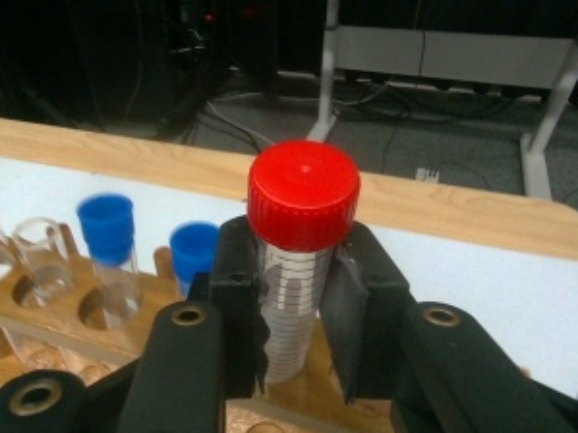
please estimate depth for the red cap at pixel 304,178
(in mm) Depth: 67mm.
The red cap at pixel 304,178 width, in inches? It measures about 0.7in.
